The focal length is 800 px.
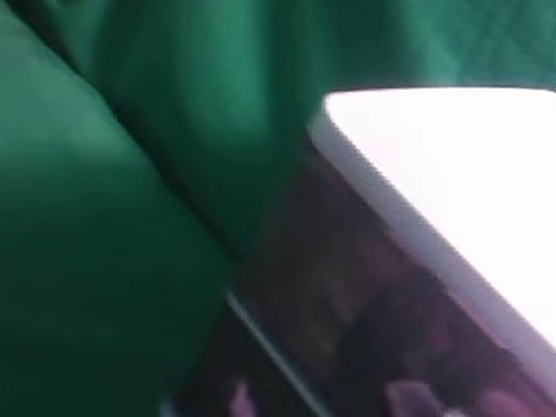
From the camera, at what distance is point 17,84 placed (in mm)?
784

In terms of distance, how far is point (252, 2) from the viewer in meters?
0.658

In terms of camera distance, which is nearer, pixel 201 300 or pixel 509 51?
pixel 509 51

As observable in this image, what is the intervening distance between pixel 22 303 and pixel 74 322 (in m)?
0.038

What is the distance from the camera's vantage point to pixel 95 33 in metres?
0.823

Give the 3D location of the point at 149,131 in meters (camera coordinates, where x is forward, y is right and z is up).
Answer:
(0.775, -0.123, 0.074)

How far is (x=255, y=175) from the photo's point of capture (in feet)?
2.253

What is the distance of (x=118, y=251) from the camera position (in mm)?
663

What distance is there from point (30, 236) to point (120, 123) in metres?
0.205

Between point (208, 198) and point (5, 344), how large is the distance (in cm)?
24.5

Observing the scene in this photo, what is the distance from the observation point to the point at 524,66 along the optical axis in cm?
46.2

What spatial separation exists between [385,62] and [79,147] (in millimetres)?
331

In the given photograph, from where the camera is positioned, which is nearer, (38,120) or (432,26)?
(432,26)

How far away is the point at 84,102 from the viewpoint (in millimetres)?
813

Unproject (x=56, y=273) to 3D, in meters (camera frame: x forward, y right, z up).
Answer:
(0.613, -0.165, -0.049)

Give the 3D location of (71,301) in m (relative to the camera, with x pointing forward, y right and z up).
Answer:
(0.597, -0.150, -0.068)

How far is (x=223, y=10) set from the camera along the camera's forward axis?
0.681 m

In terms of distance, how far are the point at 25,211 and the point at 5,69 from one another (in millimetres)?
209

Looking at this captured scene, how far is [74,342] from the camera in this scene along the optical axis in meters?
0.568

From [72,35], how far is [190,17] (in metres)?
0.190
